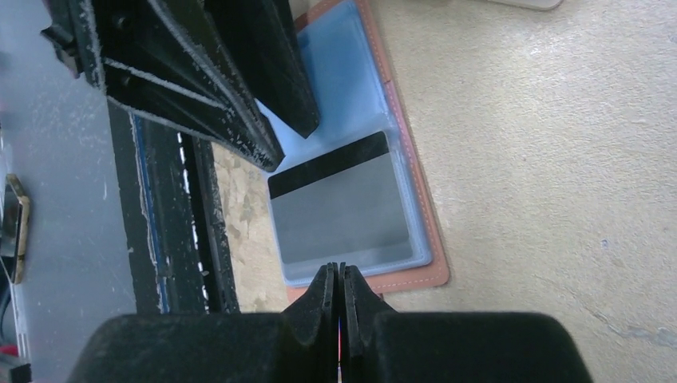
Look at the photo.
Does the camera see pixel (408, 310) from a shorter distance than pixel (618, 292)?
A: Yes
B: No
B
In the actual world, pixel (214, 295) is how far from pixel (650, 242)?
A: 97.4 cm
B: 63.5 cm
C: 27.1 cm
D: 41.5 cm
C
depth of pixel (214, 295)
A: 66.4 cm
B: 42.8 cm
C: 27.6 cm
C
